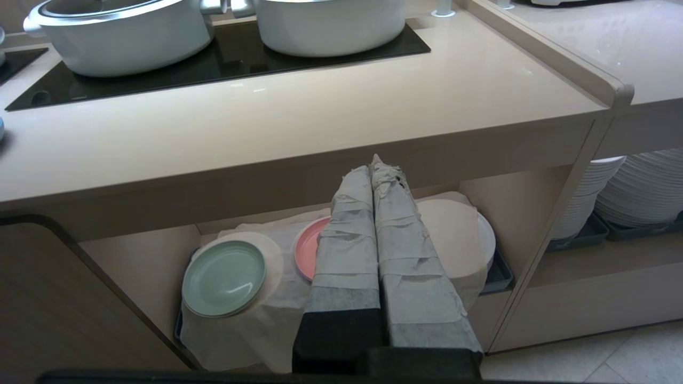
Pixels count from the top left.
Find the depth of the surface at (17, 213). Answer: 0.436m.
Which of the surface at (44, 244) and the surface at (105, 266) is at the greater distance from the camera? Answer: The surface at (105, 266).
Let me know the depth of the surface at (222, 215). Answer: 0.492m.
When you look at this picture and think about how far things are from the camera, which would you say is nearer, the surface at (223, 158) or the surface at (561, 304)? Answer: The surface at (223, 158).
What's the depth to the surface at (580, 108)? Answer: 0.467m.
